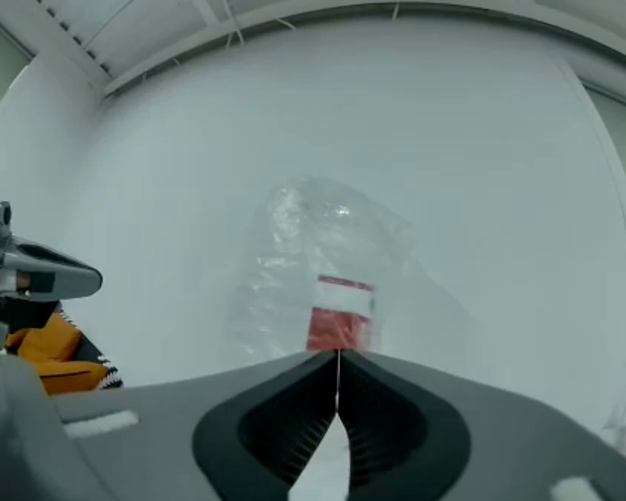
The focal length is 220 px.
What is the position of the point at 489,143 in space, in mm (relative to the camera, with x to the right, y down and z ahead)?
(528, -324, 517)

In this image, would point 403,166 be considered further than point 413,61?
No

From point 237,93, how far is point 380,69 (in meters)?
0.704

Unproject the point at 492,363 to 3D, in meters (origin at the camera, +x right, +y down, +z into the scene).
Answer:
(0.365, 0.242, 0.356)

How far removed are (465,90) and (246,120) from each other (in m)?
0.885

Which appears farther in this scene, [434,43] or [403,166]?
[434,43]

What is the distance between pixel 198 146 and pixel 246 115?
24.2 centimetres

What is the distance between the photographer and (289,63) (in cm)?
98.0

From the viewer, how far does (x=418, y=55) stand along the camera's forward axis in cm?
76.5

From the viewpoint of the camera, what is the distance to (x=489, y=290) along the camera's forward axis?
0.401 metres

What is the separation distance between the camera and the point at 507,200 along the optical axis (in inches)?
17.65

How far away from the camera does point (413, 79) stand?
70.1cm

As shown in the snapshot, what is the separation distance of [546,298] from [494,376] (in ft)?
0.716

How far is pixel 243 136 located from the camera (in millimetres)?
808

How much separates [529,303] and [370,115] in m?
0.726

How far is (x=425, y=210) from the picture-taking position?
0.505 m

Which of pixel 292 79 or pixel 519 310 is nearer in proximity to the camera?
pixel 519 310

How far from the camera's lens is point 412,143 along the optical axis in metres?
0.589

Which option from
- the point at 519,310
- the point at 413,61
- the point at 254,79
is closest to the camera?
the point at 519,310

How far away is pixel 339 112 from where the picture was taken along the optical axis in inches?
28.43

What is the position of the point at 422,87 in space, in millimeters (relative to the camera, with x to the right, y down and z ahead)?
(403, -624, 673)

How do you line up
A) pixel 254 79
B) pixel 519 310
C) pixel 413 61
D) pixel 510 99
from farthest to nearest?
pixel 254 79 > pixel 413 61 > pixel 510 99 > pixel 519 310

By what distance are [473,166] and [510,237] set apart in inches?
8.99
